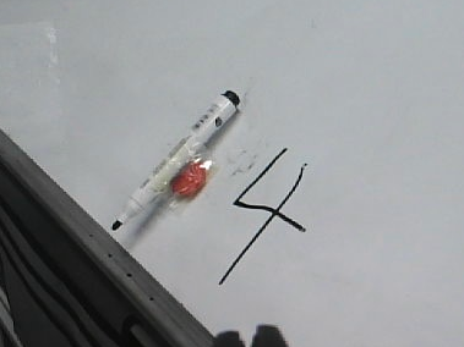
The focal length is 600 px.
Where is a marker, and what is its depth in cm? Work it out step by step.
Location: (223, 108)
Opposite edges: (113, 229), (235, 95)
Apparent span = sqrt((235 - 113)**2 + (229 - 95)**2) = 181 px
Real span ~ 12.9 cm
Depth = focal length * real span / apparent span = 600 * 12.9 / 181 = 42.8 cm
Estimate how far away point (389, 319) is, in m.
0.308
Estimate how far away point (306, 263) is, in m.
0.350
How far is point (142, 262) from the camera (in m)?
0.423
